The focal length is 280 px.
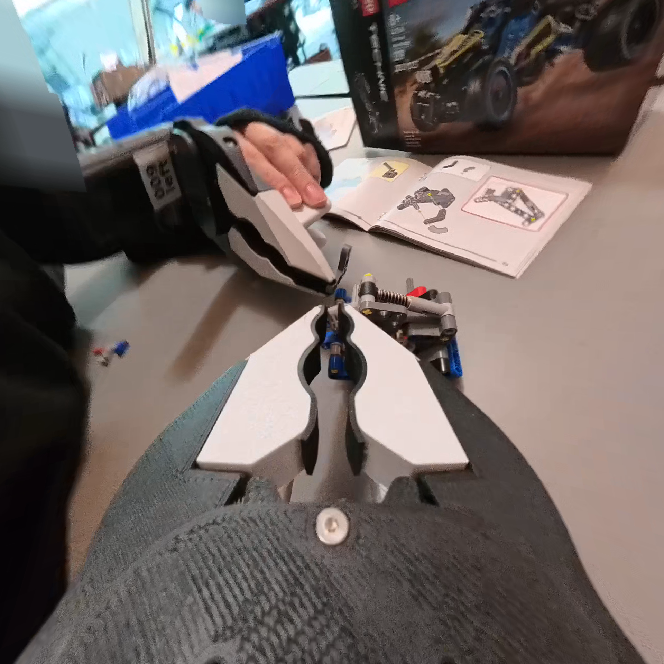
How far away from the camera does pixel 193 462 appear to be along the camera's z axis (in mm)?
64

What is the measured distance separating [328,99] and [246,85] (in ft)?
0.51

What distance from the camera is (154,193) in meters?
0.21

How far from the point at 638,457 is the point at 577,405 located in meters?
0.03

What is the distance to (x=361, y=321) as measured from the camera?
0.12 m

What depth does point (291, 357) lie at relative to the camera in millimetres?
95

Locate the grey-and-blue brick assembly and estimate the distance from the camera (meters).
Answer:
(406,320), 0.147 meters

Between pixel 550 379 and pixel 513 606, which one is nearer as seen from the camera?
pixel 513 606

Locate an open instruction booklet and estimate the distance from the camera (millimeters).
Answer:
[467,208], 228 millimeters

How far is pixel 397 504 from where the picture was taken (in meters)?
0.05

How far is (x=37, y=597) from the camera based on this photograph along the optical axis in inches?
6.97

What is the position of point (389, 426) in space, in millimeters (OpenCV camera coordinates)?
(15, 24, 72)

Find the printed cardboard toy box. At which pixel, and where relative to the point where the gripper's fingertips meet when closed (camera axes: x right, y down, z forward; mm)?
(503,72), offset (132, -185, 61)

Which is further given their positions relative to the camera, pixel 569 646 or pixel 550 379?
pixel 550 379

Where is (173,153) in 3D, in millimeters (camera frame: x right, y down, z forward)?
(-116, -131, 203)

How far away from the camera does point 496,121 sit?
24.1 centimetres

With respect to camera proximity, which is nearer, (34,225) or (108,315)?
(34,225)

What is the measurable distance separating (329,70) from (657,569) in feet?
2.92

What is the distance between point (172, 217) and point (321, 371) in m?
0.27

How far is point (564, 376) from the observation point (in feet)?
0.47

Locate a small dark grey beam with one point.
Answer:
(343,260)

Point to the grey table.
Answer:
(574,359)
